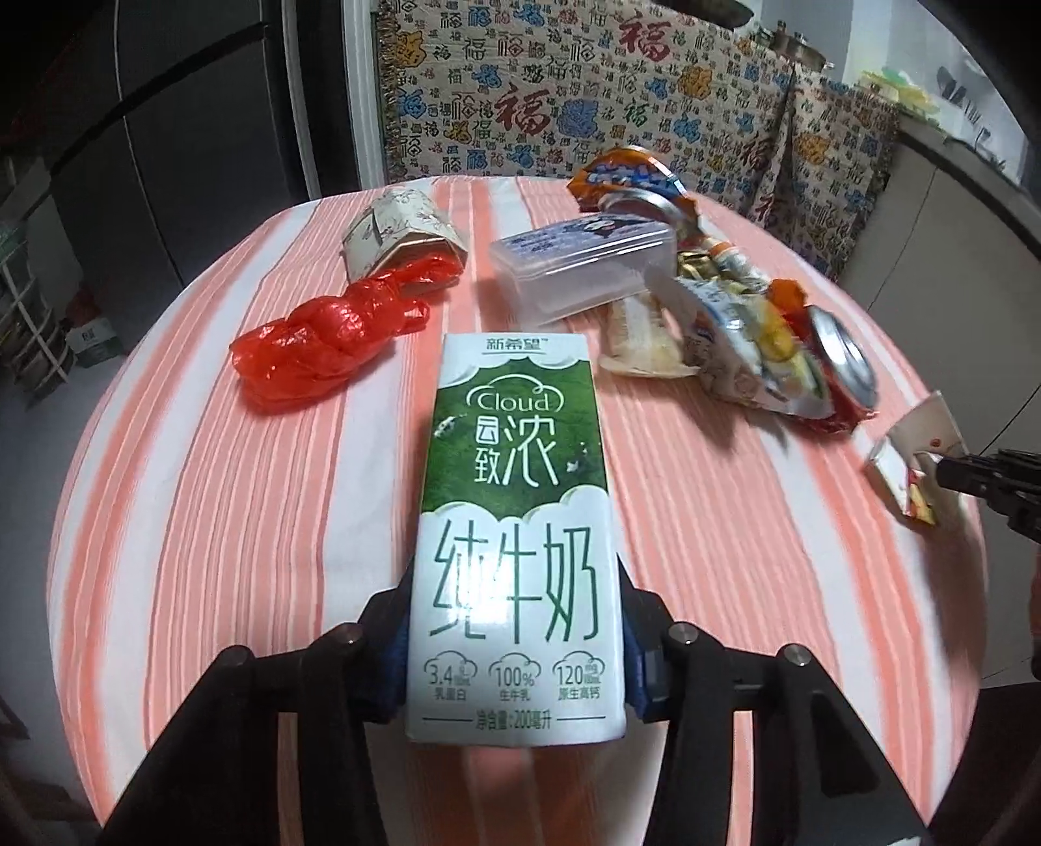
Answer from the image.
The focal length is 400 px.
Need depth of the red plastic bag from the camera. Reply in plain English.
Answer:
158 mm.
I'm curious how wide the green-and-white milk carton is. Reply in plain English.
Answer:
Looks like 47 mm.
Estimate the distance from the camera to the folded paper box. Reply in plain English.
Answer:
Roughly 193 mm.
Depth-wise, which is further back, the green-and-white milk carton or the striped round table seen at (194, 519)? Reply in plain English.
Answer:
The farther one is the striped round table.
